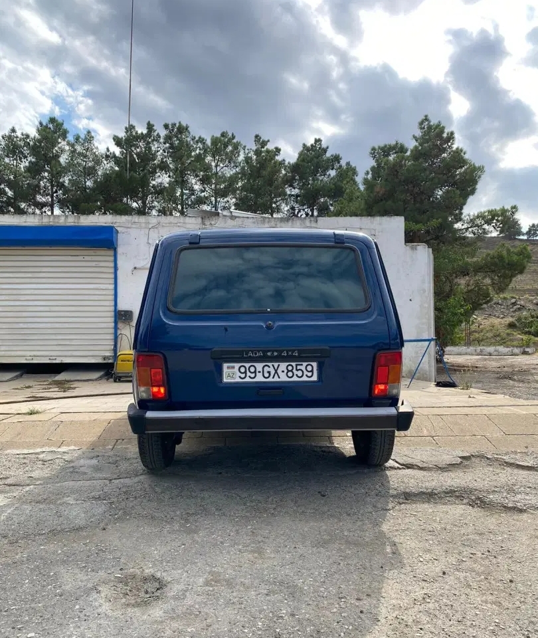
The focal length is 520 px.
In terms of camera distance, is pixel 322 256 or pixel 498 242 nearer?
pixel 322 256

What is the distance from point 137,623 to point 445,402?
5.20 meters

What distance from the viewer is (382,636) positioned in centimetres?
203

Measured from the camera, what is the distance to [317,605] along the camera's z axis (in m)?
2.25

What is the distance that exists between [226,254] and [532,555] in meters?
2.59

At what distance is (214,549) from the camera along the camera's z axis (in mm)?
2811

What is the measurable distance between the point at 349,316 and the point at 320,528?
1.35 m

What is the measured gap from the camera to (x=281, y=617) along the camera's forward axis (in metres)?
2.15

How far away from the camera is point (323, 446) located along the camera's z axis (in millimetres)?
4926

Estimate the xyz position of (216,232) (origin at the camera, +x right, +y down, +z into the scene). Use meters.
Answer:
(-0.38, -0.63, 3.80)

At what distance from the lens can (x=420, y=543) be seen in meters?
2.89

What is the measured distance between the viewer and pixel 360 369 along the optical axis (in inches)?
136

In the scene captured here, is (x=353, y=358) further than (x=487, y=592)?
Yes

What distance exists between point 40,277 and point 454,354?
2327 centimetres

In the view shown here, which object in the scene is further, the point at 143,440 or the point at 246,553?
the point at 143,440

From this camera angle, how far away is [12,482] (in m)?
3.93

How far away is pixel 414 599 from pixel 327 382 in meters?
1.42

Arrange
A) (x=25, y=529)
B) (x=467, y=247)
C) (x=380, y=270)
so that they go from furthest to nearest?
(x=467, y=247)
(x=380, y=270)
(x=25, y=529)

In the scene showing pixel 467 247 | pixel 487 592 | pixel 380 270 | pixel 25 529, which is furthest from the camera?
pixel 467 247

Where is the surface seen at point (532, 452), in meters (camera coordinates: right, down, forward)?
(2.30, 1.17, 4.56)

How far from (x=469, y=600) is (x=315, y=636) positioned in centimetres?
76

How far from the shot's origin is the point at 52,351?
11180 mm

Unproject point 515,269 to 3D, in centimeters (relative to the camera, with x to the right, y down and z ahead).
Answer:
(948, -190, 2006)
